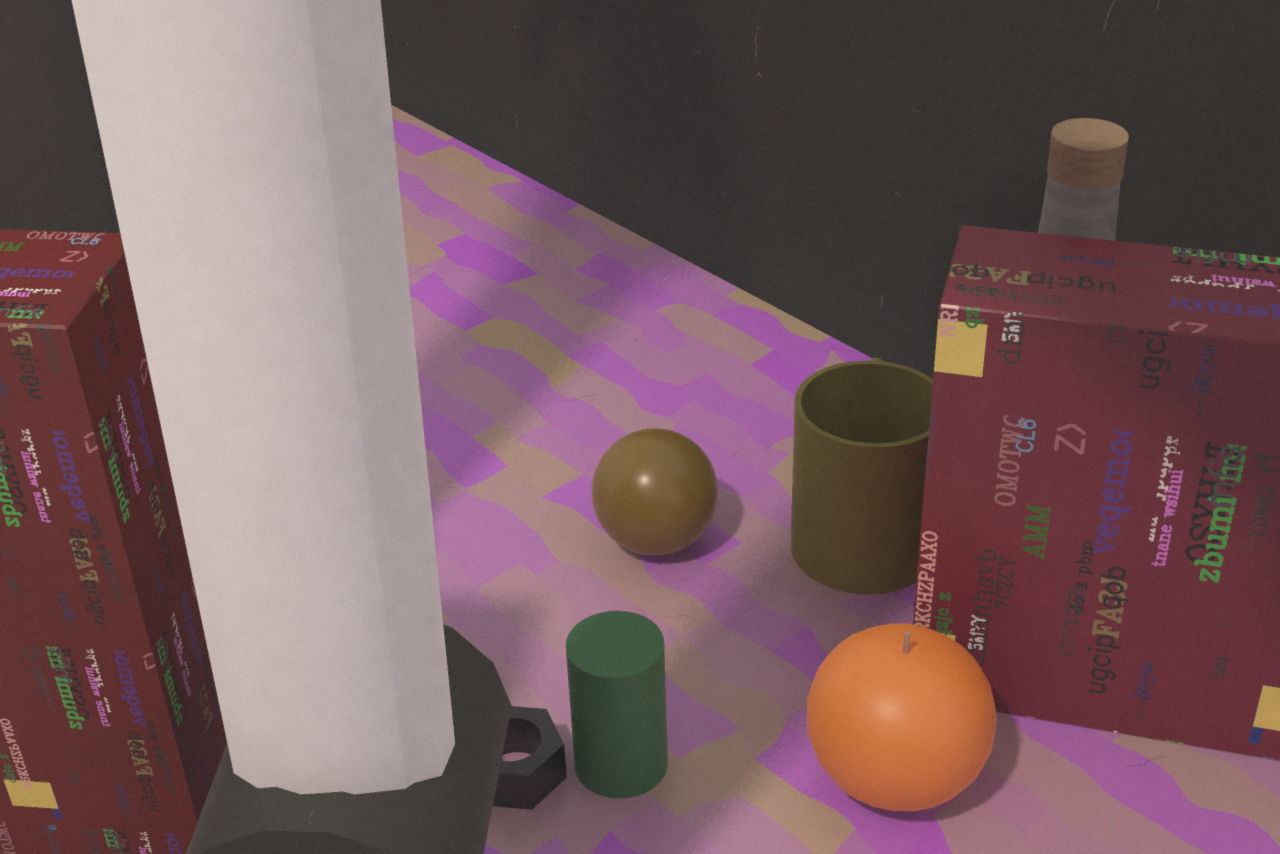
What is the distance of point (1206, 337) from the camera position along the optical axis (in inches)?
23.71

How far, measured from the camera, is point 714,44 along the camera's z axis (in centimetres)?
105.1

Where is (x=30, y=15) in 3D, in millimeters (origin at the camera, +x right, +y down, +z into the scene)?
(-198, -133, 544)

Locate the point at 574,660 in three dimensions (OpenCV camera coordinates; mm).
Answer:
(-26, 93, 667)

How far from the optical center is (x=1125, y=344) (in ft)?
2.010

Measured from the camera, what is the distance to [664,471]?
2.589ft

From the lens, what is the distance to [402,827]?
475mm

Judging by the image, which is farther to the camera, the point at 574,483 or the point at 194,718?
the point at 574,483

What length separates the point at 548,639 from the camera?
2.555 ft

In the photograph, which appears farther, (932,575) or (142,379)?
(932,575)

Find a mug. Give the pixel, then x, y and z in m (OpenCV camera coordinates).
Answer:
[860,482], at (0.100, 0.025, 0.761)

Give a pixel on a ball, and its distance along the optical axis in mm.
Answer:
(654, 491), 787 mm

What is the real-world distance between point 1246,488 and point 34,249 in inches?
17.18

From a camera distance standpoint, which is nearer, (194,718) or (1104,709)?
(194,718)

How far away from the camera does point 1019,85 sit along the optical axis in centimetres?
87.8

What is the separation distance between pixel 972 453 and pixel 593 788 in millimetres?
209

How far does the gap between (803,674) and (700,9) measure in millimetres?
475

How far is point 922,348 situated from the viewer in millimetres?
1016

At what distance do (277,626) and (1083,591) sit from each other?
366 millimetres
